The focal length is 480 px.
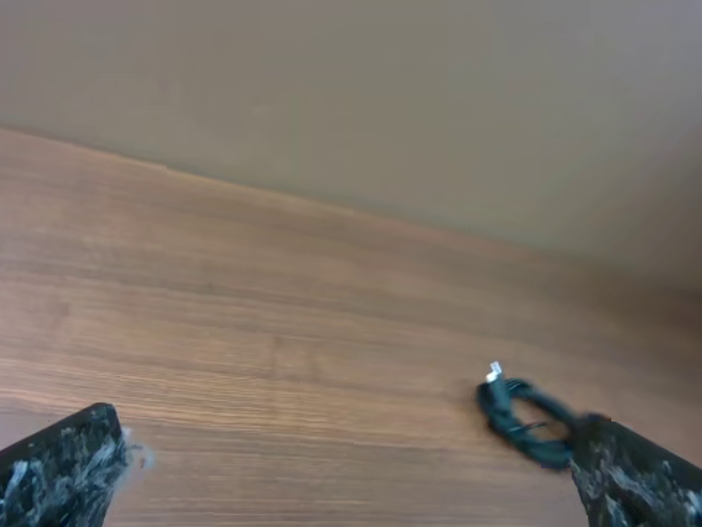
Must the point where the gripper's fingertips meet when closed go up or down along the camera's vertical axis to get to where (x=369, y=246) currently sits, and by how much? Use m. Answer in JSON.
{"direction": "up", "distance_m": 0.055}

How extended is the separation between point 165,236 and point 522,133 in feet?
1.617

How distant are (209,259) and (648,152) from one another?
2.168ft

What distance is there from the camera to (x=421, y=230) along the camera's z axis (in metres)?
0.704

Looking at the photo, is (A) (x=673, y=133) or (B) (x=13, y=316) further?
(A) (x=673, y=133)

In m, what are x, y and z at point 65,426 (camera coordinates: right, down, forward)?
(-0.048, 0.027, 0.079)

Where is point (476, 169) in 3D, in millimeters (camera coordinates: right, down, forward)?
(182, -137, 688)

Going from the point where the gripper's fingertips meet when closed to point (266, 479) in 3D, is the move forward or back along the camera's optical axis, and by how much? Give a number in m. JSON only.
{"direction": "forward", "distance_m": 0.211}

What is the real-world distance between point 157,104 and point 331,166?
230mm

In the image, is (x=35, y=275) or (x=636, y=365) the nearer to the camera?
(x=35, y=275)

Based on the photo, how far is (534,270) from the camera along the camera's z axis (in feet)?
2.368

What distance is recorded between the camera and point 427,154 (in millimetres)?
664

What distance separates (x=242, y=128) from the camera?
607 mm

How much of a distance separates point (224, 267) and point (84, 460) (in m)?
0.402

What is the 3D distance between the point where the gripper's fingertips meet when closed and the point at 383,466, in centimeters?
27.5

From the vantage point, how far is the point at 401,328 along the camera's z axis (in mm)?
489

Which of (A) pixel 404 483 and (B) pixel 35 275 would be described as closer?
(A) pixel 404 483

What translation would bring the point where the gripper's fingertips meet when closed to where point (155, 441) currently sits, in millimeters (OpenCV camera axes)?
(-125, 80, 208)

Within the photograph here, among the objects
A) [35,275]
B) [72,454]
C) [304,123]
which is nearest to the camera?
[72,454]

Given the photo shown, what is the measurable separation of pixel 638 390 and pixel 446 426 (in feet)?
0.960

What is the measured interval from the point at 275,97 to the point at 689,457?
607 mm

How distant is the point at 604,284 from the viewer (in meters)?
0.773

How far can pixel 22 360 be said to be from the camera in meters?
0.317

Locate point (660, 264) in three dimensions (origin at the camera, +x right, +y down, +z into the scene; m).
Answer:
(0.563, 0.001, 0.852)

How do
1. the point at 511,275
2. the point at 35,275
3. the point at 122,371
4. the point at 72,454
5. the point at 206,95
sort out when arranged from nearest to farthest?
1. the point at 72,454
2. the point at 122,371
3. the point at 35,275
4. the point at 206,95
5. the point at 511,275

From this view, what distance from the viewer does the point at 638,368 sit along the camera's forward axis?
58.5cm

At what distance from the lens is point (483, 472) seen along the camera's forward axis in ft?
1.217
